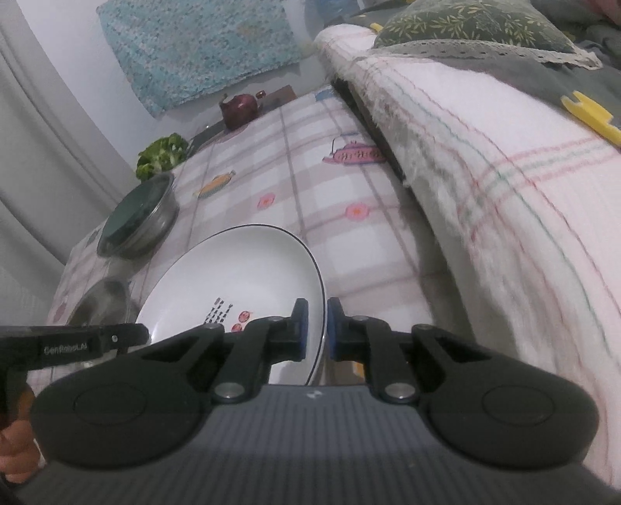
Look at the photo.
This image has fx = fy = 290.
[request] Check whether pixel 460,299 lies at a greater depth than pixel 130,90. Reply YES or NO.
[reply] NO
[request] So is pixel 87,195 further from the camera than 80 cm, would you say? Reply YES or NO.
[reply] YES
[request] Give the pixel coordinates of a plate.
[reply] 241,280
